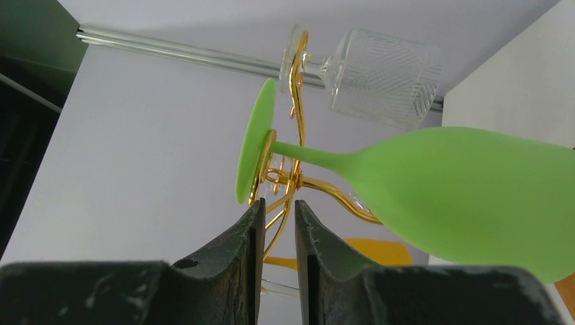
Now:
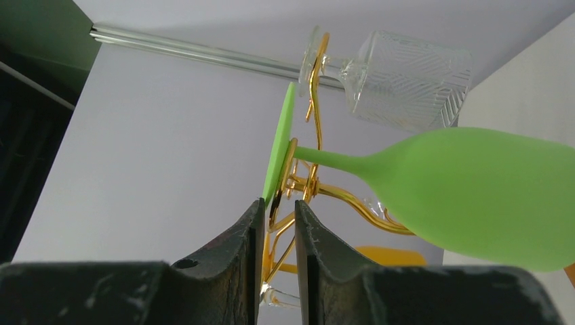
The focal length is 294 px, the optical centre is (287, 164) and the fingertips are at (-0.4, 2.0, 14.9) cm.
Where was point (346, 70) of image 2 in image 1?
[325, 66]
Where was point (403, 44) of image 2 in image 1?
[377, 40]
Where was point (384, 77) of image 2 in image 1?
[359, 72]
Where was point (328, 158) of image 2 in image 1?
[309, 154]
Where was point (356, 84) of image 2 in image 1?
[334, 79]
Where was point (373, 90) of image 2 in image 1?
[350, 84]
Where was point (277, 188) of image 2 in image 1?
[254, 178]
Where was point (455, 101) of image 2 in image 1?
[427, 94]
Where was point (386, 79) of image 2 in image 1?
[362, 74]
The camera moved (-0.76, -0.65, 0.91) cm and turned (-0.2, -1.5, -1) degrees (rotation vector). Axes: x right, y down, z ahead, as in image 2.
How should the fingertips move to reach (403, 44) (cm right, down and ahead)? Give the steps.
Same point in image 1: (377, 40)
Lens distortion: small
With the camera's turn undone = (377, 40) rotated by (0.2, 1.5, 1) degrees = (388, 39)
Parallax in x = 388 − 403 = -15 px
Pixels from centre = 388 − 287 = 101 px
Depth = (focal length × move right − pixels from centre × move ahead) / parallax = (294 × (-0.76) − 101 × 0.91) / (-15) = (-223.44 − 91.91) / (-15) = -315.35 / (-15) = 21.0 cm
Right of the camera ≈ 8.4 cm
Down from the camera ≈ -8.7 cm
From the fingertips = (right, down, depth) − fingertips = (8.4, -8.7, 21.0) − (-0.4, 2.0, 14.9) = (8.8, -10.7, 6.1) cm
Between the fingers? no
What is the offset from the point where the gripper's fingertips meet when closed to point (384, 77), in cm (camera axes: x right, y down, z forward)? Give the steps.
Same point in image 1: (359, 72)
Lens distortion: small
With the camera's turn undone = (359, 72) rotated by (0.2, 1.5, 1) degrees = (369, 72)
Parallax in x = 369 − 384 = -15 px
Pixels from centre = 369 − 287 = 82 px
Depth = (focal length × move right − pixels from centre × move ahead) / parallax = (294 × (-0.76) − 82 × 0.91) / (-15) = (-223.44 − 74.62) / (-15) = -298.06 / (-15) = 19.9 cm
Right of the camera = (x − centre x) × depth / focal length = (384 − 287) × 19.9 / 294 = 6.6 cm
Down from the camera = (y − centre y) × depth / focal length = (77 − 164) × 19.9 / 294 = -5.9 cm
From the fingertips = (right, down, depth) − fingertips = (6.6, -5.9, 19.9) − (-0.4, 2.0, 14.9) = (7.0, -7.9, 5.0) cm
Between the fingers? no
